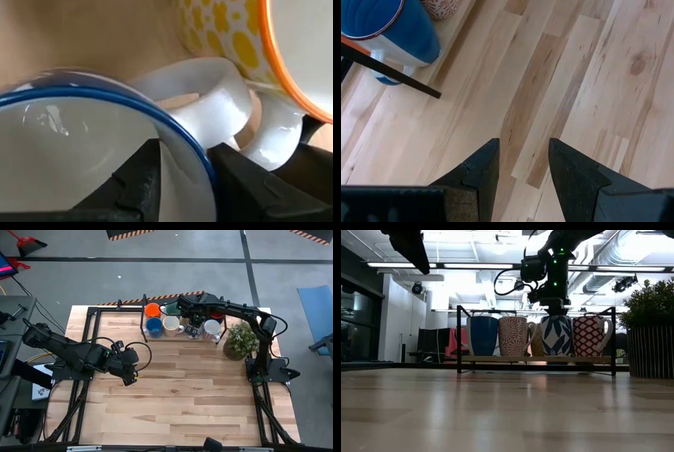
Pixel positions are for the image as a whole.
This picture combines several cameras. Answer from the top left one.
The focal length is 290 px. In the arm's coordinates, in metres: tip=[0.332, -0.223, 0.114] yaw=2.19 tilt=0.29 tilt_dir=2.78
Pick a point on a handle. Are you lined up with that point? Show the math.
Handle: pixel (212, 105)
Spot straight below the gripper: (187, 153)
Error right in the image ≈ 0.004 m
Error up in the image ≈ 0.019 m
Image right, in the arm's axes = (cos(yaw), sin(yaw)) = (cos(2.19), sin(2.19)) = (-0.580, 0.814)
Image up, in the arm's axes = (-sin(yaw), cos(yaw)) = (-0.814, -0.580)
Move = error right × image right + error up × image up = 0.004 × (-0.580, 0.814) + 0.019 × (-0.814, -0.580) = (-0.018, -0.008) m
Goal = tip + move = (0.332, -0.223) + (-0.018, -0.008) = (0.314, -0.231) m
Distance to move = √((-0.018)² + (-0.008)²) = 0.01970 m
Lined up (within 0.02 m)? 0.01970 < 0.02, so yes
